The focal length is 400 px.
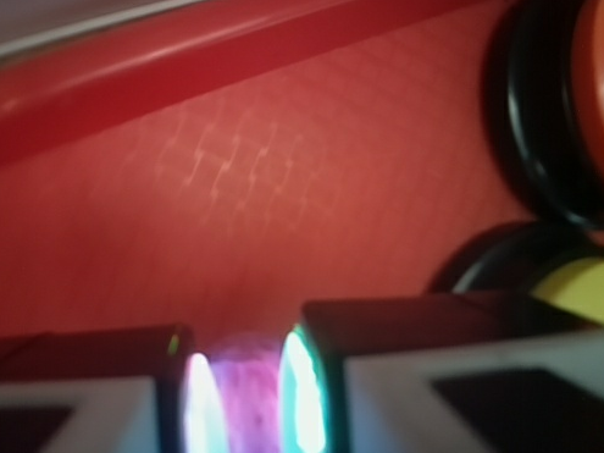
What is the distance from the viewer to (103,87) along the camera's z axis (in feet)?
0.31

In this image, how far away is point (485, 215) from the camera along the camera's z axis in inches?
5.75

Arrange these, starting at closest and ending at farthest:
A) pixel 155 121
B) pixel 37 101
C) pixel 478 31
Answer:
1. pixel 37 101
2. pixel 155 121
3. pixel 478 31

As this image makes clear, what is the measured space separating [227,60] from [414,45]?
6.5 centimetres

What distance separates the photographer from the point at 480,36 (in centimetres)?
14.3

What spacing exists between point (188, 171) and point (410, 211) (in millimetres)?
73

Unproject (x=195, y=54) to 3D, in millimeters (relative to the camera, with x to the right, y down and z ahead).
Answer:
(-27, -45, 101)

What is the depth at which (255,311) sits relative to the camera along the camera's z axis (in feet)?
0.40

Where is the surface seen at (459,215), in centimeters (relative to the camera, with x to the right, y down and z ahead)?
(5.4, -0.4, 14.3)

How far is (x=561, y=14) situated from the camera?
5.08 inches

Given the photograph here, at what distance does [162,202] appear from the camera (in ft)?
0.37

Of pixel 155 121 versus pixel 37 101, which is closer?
pixel 37 101

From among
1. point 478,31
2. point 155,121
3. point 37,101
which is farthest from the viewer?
point 478,31

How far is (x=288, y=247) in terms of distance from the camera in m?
0.12

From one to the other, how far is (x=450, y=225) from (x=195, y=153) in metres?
0.09

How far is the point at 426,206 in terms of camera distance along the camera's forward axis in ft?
0.46

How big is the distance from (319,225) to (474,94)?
72 millimetres

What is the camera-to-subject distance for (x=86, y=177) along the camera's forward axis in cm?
10.6

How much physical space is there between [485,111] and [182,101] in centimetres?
10.4

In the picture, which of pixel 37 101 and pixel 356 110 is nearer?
pixel 37 101

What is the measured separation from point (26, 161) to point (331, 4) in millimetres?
96

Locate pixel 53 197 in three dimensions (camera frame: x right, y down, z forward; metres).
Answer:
(-0.069, -0.008, 0.103)

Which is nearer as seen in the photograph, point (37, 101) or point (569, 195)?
point (37, 101)
